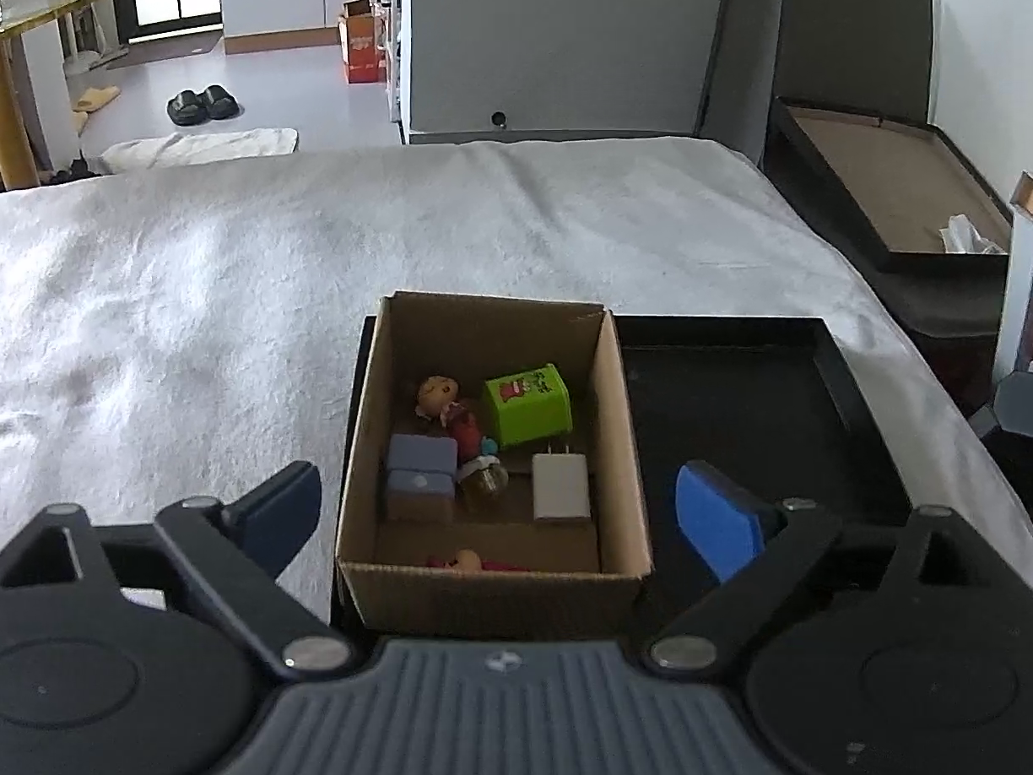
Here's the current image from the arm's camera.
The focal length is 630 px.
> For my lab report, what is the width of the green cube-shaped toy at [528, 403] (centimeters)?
5.7 cm
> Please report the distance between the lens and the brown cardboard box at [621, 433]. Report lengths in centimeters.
34.4 cm
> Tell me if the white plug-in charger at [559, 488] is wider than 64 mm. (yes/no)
No
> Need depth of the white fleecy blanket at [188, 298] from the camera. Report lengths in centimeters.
54.9 cm
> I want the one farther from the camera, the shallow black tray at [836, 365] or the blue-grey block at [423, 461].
The shallow black tray
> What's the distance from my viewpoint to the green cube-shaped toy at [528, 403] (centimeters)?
39.4 cm
